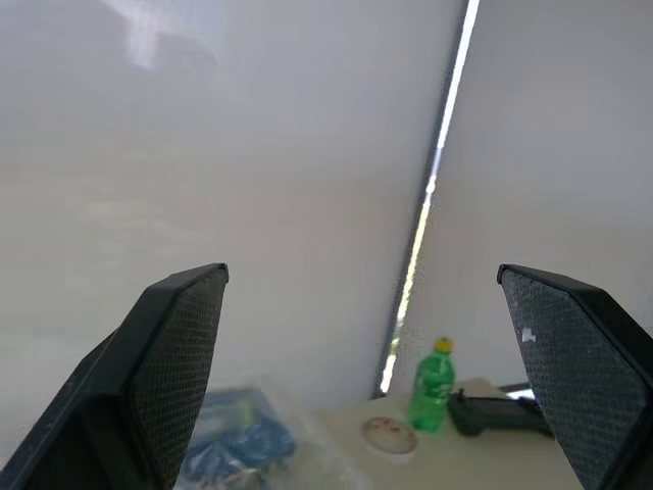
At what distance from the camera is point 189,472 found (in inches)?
16.60

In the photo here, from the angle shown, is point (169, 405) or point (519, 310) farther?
point (519, 310)

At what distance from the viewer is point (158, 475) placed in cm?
6.6

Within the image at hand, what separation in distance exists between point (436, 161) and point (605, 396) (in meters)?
0.847

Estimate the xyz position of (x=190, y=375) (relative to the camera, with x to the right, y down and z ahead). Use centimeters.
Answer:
(-2.7, 2.6, 7.9)

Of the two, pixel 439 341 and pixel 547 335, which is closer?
pixel 547 335

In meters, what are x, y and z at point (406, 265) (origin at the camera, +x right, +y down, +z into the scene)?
(0.176, 0.044, 0.893)

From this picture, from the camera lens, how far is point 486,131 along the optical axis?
0.882 metres

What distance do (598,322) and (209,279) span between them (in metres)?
0.079

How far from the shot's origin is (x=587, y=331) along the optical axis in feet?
0.234

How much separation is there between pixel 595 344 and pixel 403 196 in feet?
2.626

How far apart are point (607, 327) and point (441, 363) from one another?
684 millimetres

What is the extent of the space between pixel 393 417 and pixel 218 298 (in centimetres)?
73.0

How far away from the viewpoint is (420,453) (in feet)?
2.116

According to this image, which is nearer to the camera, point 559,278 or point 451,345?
point 559,278

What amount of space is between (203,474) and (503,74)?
909 millimetres

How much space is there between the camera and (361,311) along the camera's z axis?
868mm

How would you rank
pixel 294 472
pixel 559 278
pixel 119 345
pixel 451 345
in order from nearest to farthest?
pixel 119 345 → pixel 559 278 → pixel 294 472 → pixel 451 345

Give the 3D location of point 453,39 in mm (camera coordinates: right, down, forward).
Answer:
(256, -420, 808)

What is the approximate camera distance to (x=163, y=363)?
68mm

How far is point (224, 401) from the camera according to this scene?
1.806 ft

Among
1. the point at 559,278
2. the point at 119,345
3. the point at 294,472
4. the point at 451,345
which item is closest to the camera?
the point at 119,345

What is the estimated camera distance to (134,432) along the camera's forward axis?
0.061 m
